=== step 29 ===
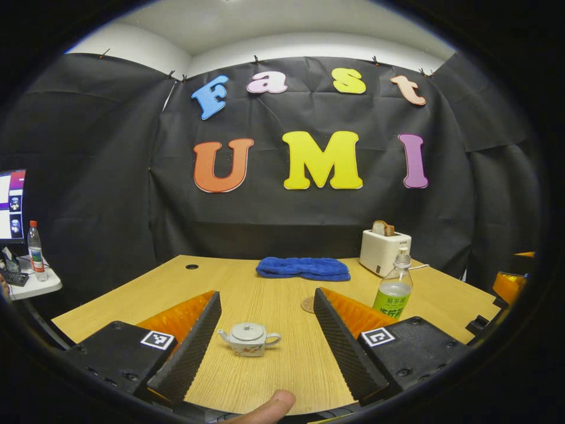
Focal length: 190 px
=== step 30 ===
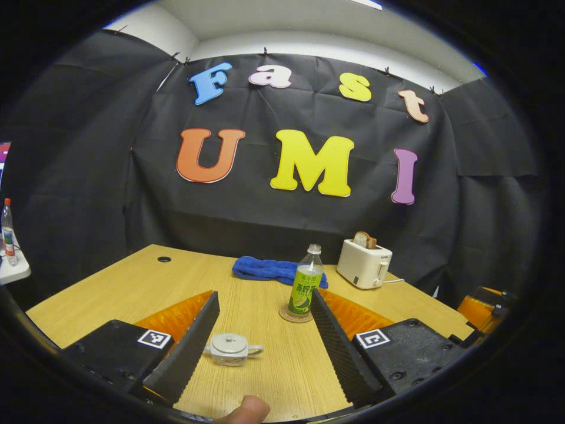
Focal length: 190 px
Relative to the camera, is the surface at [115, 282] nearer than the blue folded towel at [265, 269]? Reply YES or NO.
YES.
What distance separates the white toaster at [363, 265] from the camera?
556 millimetres.
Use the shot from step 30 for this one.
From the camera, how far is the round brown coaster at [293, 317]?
383 millimetres.
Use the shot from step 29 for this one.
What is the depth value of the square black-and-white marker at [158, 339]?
52 millimetres.
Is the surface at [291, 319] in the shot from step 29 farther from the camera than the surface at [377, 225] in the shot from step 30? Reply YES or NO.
NO.
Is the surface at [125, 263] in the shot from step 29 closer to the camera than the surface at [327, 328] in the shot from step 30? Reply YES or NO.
NO.
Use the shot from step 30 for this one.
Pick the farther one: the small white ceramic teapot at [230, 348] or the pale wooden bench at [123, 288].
The pale wooden bench.
